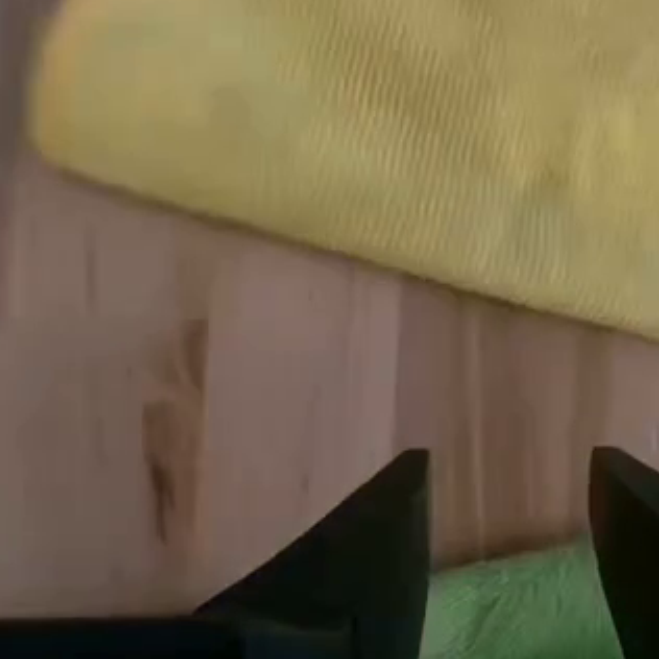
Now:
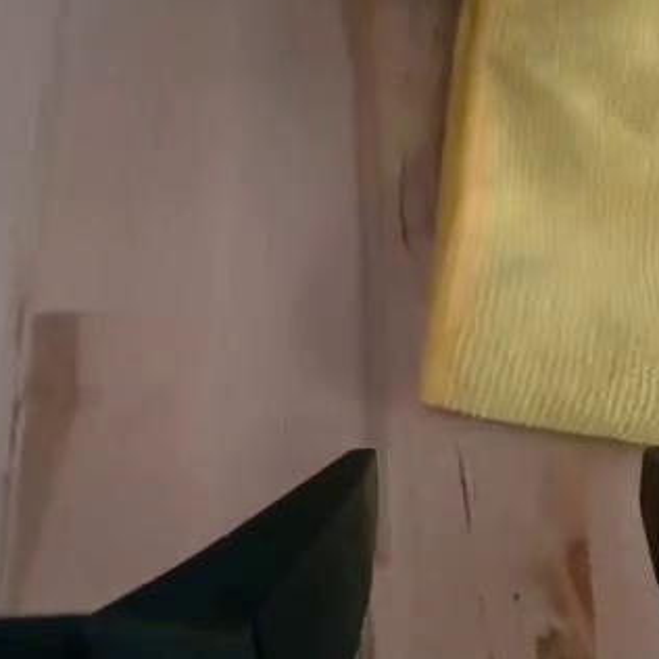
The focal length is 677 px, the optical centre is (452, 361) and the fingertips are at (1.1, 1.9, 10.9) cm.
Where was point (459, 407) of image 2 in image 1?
[84, 169]
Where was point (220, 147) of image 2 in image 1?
out of view
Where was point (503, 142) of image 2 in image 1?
out of view
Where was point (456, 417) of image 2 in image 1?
[86, 185]
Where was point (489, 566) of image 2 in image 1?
[107, 338]
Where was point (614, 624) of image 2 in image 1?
[222, 405]
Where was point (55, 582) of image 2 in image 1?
out of view
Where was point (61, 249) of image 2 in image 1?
out of view
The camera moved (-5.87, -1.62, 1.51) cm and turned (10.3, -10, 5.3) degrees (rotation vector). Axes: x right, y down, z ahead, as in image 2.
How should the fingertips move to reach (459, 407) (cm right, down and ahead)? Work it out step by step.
Same point in image 1: (84, 169)
Lens distortion: small
Without the rotation = (84, 169) rotated by (-10.3, 10, -5.3) degrees = (224, 330)
Disparity in x = 224 - 459 = -235 px
Pixels from centre = 224 - 452 = -228 px
Depth = (focal length · move right - pixels from centre · move ahead) / disparity = (677 · (-5.87) - (-228) · 1.51) / (-235) = (-3973.99 - (-344.28)) / (-235) = -3629.71 / (-235) = 15.4 cm
Right of the camera = (x - centre x) · depth / focal length = (459 - 452) · 15.4 / 677 = 0.2 cm
Down from the camera = (y - centre y) · depth / focal length = (407 - 361) · 15.4 / 677 = 1.0 cm
Offset = (right, down, depth) - fingertips = (0.2, 1.0, 15.4) - (1.1, 1.9, 10.9) = (-0.9, -0.9, 4.5) cm
Between the fingers? no
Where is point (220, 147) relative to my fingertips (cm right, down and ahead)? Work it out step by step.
Same point in image 1: out of view, so can't triangulate
Depth by eye ≈ 17.4 cm
Right of the camera = (x - centre x) · depth / focal length = (220 - 452) · 17.4 / 677 = -6.0 cm
Down from the camera = (y - centre y) · depth / focal length = (147 - 361) · 17.4 / 677 = -5.5 cm
Offset = (right, down, depth) - fingertips = (-6.0, -5.5, 17.4) - (1.1, 1.9, 10.9) = (-7.1, -7.4, 6.5) cm
Between the fingers? no
